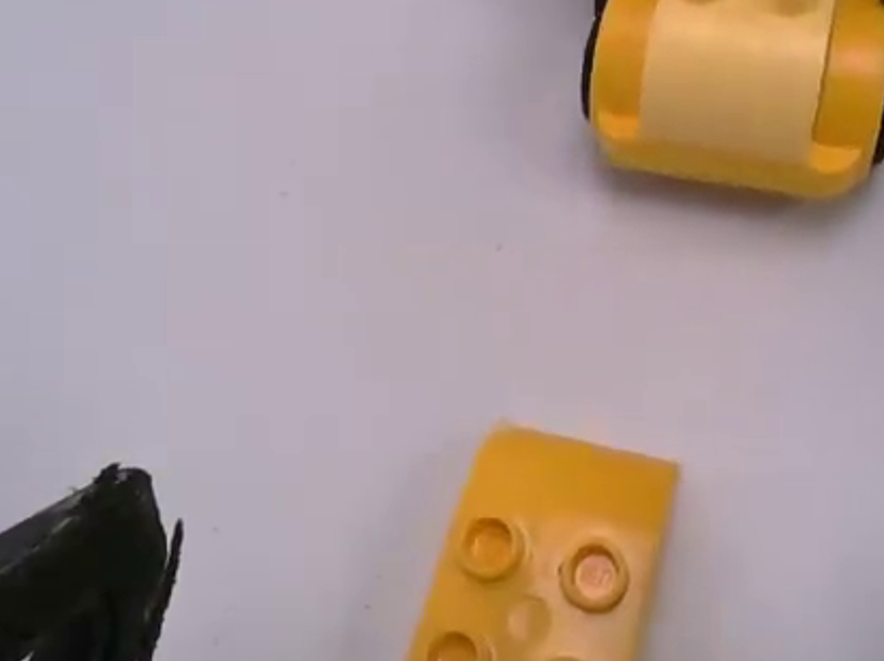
The along-axis distance from the fingertips to the studded yellow block at (x=531, y=625) works out to 1.0 cm.
Aiming the end effector at the studded yellow block at (x=531, y=625) requires, in the camera image, a move down.
Compared with the fingertips, the studded yellow block at (x=531, y=625) sits off to the side by 0.5 cm left.
